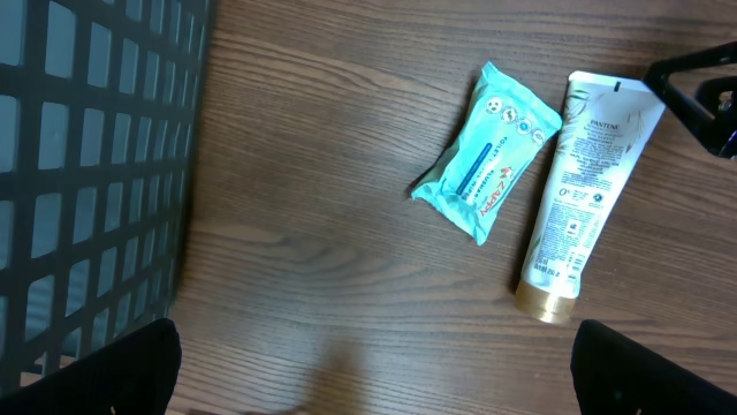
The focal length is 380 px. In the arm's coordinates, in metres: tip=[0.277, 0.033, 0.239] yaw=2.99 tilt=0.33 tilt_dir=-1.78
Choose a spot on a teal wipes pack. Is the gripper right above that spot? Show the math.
Teal wipes pack: pixel (513, 122)
Spot straight below the gripper: (363, 210)
Gap right in the image ≈ 0.121 m
Gap up in the image ≈ 0.078 m
Image right, in the arm's axes = (cos(yaw), sin(yaw)) = (cos(2.99), sin(2.99)) = (-0.989, 0.151)
Image up, in the arm's axes = (-sin(yaw), cos(yaw)) = (-0.151, -0.989)
Move = gap right × image right + gap up × image up = 0.121 × (-0.989, 0.151) + 0.078 × (-0.151, -0.989) = (-0.131, -0.059) m
Target = tip + move = (0.277, 0.033) + (-0.131, -0.059) = (0.146, -0.026) m
Distance to move = √((-0.131)² + (-0.059)²) = 0.144 m
Lined up (within 0.02 m)? 0.144 ≥ 0.02, so no
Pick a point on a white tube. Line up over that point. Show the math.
White tube: pixel (615, 108)
Spot straight below the gripper: (363, 210)
Gap right in the image ≈ 0.211 m
Gap up in the image ≈ 0.092 m
Image right, in the arm's axes = (cos(yaw), sin(yaw)) = (cos(2.99), sin(2.99)) = (-0.989, 0.151)
Image up, in the arm's axes = (-sin(yaw), cos(yaw)) = (-0.151, -0.989)
Move = gap right × image right + gap up × image up = 0.211 × (-0.989, 0.151) + 0.092 × (-0.151, -0.989) = (-0.223, -0.059) m
Target = tip + move = (0.277, 0.033) + (-0.223, -0.059) = (0.054, -0.026) m
Distance to move = √((-0.223)² + (-0.059)²) = 0.231 m
Lined up already (within 0.02 m)? 0.231 ≥ 0.02, so no
